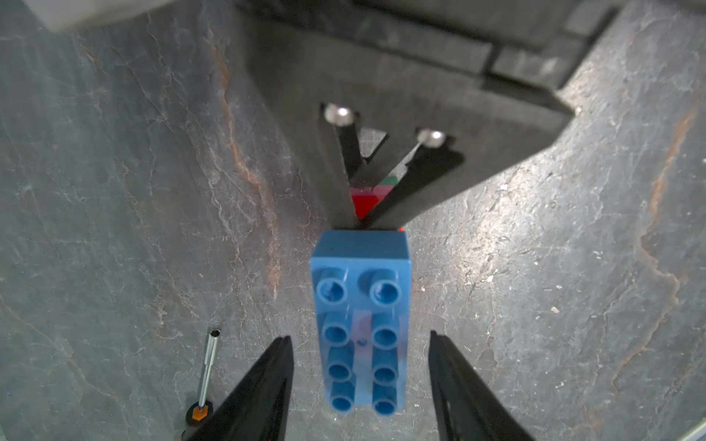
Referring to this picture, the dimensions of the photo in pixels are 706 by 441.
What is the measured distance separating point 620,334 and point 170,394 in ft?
1.384

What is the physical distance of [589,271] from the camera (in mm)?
169

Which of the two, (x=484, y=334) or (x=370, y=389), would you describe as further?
(x=484, y=334)

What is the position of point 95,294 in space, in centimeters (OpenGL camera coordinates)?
(-24.4, -7.0, -23.0)

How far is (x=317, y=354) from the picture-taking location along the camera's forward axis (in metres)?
0.224

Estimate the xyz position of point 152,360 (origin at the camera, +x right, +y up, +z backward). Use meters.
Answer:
(-0.210, -0.140, -0.252)

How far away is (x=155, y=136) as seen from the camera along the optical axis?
171mm

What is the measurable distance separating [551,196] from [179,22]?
0.247m

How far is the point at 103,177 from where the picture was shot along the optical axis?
0.186 metres

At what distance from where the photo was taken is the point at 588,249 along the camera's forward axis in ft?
0.538

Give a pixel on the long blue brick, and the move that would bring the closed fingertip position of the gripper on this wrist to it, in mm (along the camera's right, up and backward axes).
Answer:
[361,305], offset (1, 22, 13)

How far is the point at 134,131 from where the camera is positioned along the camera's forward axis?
0.562 ft

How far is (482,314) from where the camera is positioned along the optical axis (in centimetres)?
19.0

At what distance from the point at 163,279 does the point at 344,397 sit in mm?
204

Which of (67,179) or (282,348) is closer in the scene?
(282,348)

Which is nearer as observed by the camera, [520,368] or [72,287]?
[520,368]

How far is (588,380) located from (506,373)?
63 millimetres

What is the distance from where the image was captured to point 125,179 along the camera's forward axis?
0.606 ft
